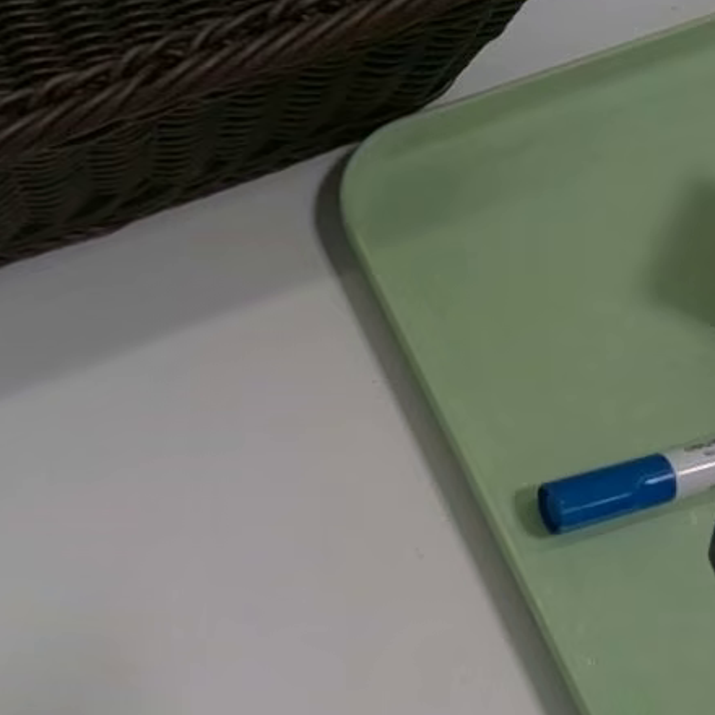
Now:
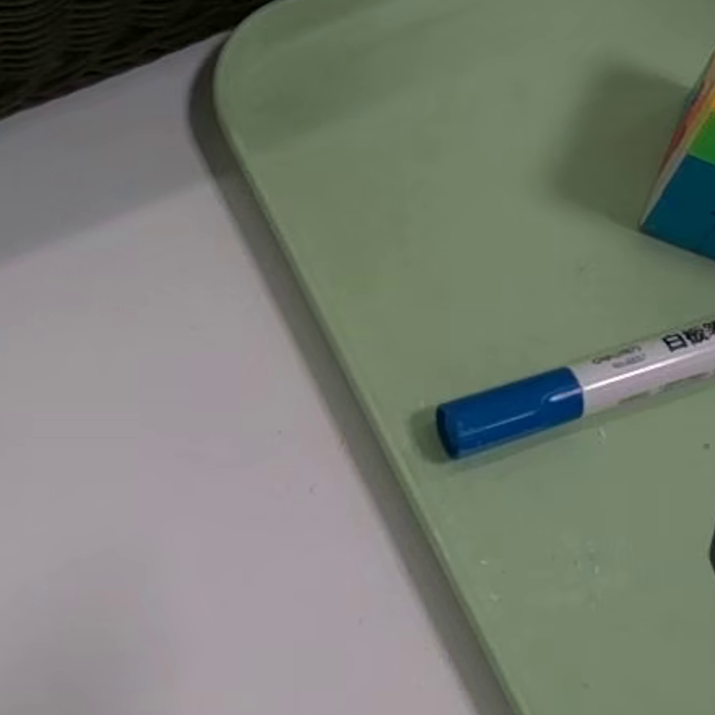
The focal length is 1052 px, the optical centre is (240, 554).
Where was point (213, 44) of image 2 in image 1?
[340, 155]
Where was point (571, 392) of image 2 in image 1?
[665, 476]
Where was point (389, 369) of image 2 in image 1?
[495, 450]
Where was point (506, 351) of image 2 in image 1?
[603, 438]
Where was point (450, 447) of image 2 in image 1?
[552, 523]
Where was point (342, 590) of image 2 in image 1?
[448, 651]
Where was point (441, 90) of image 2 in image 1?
[545, 201]
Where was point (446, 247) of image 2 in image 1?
[548, 342]
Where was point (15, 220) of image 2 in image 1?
[157, 306]
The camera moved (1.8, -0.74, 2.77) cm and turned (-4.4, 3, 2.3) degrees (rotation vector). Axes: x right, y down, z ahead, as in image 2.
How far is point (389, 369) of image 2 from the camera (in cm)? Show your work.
Match in image 1: (495, 450)
Lens distortion: small
Corrected for the turn = (495, 450) rotated by (4.4, -3, -2.3) degrees = (434, 360)
Shift in x = 434 - 389 = 45 px
Pixels from centre = 434 - 240 = 194 px
Depth = (focal length * move right - pixels from centre * move ahead) / shift = (1052 * 1.8 - 194 * 2.77) / 45 = (1893.6 - 537.38) / 45 = 1356.22 / 45 = 30.1 cm
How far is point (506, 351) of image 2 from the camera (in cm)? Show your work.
Match in image 1: (603, 438)
Lens distortion: small
Corrected for the turn = (603, 438) rotated by (4.4, -3, -2.3) degrees = (540, 345)
Shift in x = 540 - 506 = 34 px
Pixels from centre = 540 - 240 = 300 px
Depth = (focal length * move right - pixels from centre * move ahead) / shift = (1052 * 1.8 - 300 * 2.77) / 34 = (1893.6 - 831) / 34 = 1062.6 / 34 = 31.3 cm
